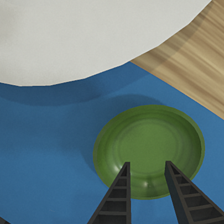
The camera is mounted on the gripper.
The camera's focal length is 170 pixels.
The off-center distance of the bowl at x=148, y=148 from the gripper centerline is 5 millimeters right.
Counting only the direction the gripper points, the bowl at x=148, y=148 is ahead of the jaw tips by 39 millimeters.
